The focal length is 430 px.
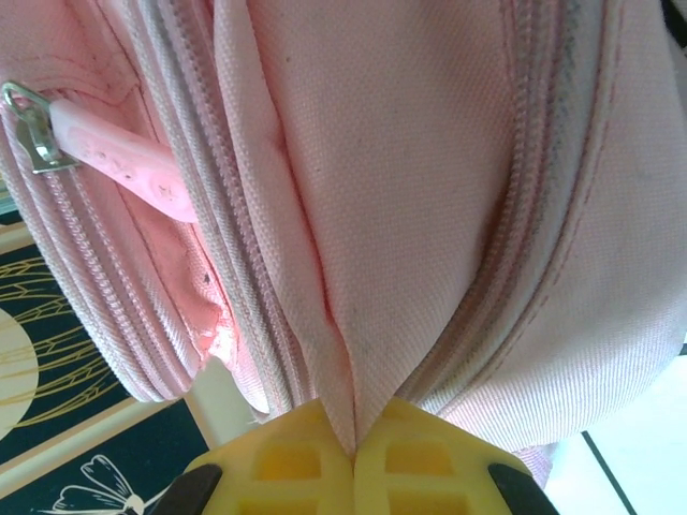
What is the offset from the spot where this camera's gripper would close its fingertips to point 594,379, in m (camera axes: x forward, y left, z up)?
(0.011, -0.060, 0.005)

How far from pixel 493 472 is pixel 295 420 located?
3.4 cm

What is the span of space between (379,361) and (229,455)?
3.1cm

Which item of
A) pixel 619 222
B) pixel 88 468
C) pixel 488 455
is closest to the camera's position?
pixel 488 455

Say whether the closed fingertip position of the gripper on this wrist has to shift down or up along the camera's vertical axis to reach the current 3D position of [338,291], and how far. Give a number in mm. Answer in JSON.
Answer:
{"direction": "up", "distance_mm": 29}

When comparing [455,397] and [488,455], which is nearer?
[488,455]

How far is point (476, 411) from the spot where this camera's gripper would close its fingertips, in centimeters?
3.2

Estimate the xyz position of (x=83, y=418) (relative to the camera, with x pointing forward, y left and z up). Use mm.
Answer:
(665, 412, -249)

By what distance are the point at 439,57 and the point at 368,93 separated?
16 mm

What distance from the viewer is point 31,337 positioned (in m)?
0.674

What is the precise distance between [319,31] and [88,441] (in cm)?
77.6

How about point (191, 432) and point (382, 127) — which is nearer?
point (382, 127)

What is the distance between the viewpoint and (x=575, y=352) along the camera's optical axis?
0.099 meters

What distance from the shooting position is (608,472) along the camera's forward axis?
17.9cm

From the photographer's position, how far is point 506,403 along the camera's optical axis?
0.336 feet

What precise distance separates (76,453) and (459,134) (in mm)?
783

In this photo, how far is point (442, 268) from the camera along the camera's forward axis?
0.274ft

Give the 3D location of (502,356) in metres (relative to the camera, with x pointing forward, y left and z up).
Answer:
(0.095, -0.036, -0.021)

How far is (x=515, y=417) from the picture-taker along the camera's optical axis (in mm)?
105

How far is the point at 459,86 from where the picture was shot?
79 mm

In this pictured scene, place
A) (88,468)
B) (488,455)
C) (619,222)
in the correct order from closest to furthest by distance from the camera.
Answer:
(488,455), (619,222), (88,468)

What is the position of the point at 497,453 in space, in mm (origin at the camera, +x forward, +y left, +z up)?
(65, -24, -30)

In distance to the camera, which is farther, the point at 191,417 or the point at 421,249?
the point at 191,417

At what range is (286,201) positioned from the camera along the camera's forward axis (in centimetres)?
7.7

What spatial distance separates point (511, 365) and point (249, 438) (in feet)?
0.197

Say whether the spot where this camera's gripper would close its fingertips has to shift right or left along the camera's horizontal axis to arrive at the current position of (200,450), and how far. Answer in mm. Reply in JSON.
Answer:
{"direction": "left", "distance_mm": 241}

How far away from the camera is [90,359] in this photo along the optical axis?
0.693 meters
